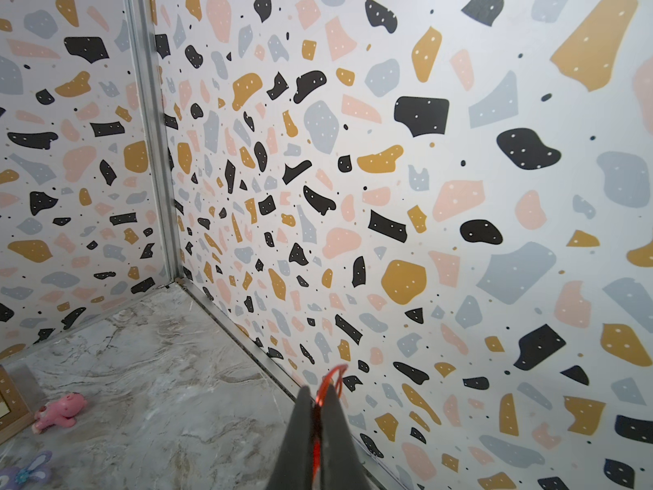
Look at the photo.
camera distance difference the spot at (x=196, y=150) vs the spot at (x=403, y=109) ... 240 millimetres
further back: the spot at (x=3, y=222) or the spot at (x=487, y=363) ... the spot at (x=3, y=222)
the spot at (x=421, y=473) to the spot at (x=429, y=62) straight line ... 539 millimetres
estimated depth of the spot at (x=596, y=174) ... 229 millimetres
measured distance the spot at (x=596, y=174) to the spot at (x=196, y=150) ... 582 millimetres
proximity winner the spot at (x=421, y=473) vs the spot at (x=429, y=62) ... the spot at (x=429, y=62)
distance between the spot at (x=3, y=222) and the spot at (x=403, y=109) ... 682 millimetres
